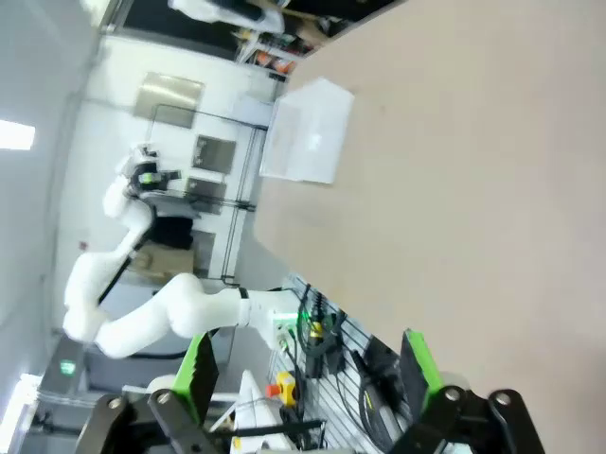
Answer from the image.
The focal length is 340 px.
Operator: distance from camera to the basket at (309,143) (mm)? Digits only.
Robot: 824
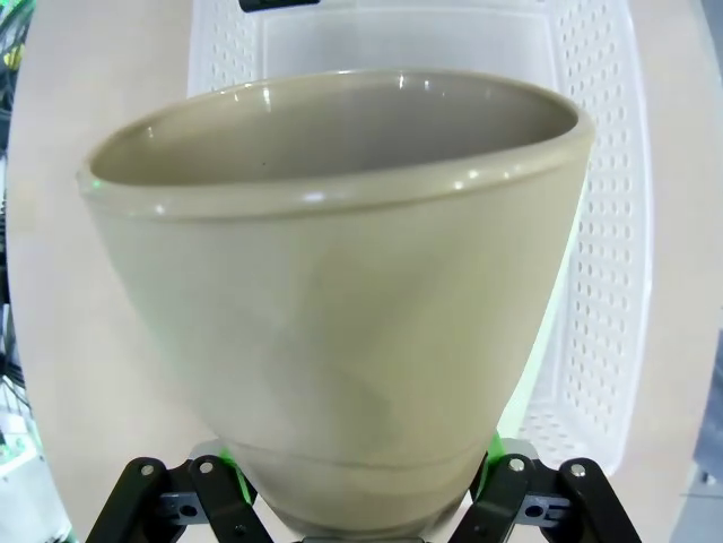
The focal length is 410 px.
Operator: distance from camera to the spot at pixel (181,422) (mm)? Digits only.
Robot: 264
